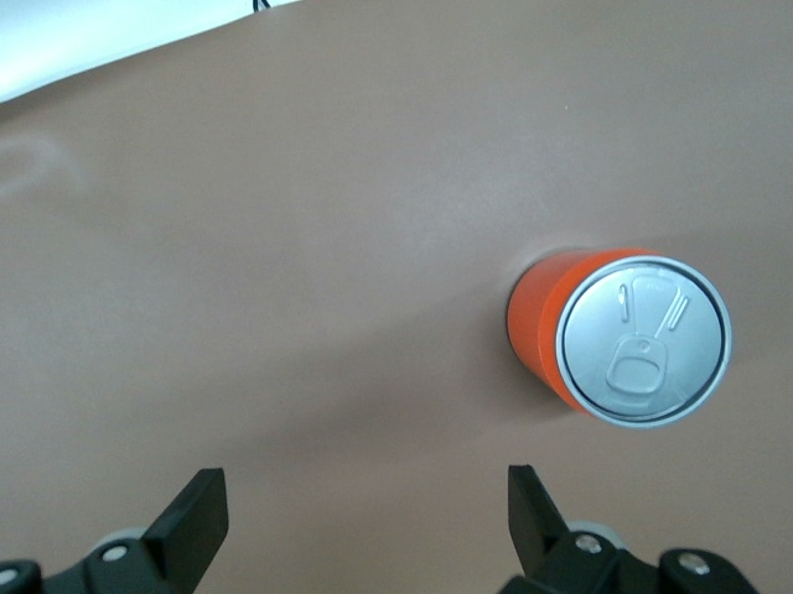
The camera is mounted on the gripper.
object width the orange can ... 16.7 cm
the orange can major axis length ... 24.6 cm
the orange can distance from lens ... 45.9 cm
